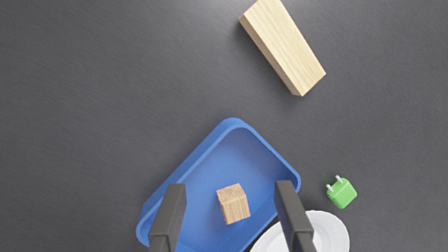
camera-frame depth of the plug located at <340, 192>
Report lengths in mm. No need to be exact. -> approx. 294 mm
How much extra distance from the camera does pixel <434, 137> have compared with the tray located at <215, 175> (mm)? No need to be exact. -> approx. 82 mm
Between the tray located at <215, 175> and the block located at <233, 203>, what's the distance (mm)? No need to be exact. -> approx. 40 mm
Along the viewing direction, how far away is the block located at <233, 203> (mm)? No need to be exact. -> approx. 237 mm
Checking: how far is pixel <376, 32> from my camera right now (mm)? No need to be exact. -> approx. 264 mm
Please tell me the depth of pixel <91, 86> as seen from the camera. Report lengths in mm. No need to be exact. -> approx. 205 mm
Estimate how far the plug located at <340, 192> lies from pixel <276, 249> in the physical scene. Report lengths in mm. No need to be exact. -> approx. 127 mm
